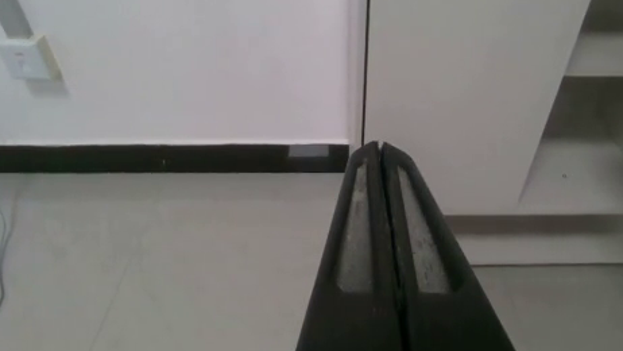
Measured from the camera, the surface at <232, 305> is 62.9cm away.
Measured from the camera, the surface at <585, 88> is 68.3cm away.
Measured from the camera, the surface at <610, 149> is 65.5cm away.
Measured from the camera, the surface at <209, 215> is 75.6cm away.
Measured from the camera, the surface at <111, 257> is 69.5cm away.
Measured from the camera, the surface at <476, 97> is 47.5cm away.
